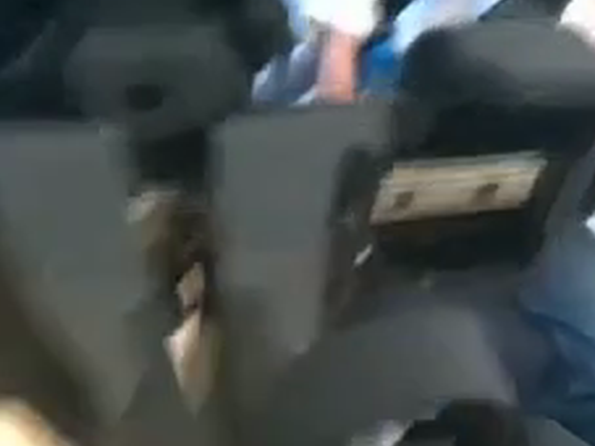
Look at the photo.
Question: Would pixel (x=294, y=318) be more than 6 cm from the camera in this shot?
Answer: yes

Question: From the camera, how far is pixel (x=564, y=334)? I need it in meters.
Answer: ~1.056 m

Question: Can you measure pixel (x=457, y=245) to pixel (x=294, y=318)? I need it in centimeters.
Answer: ~6.4 cm

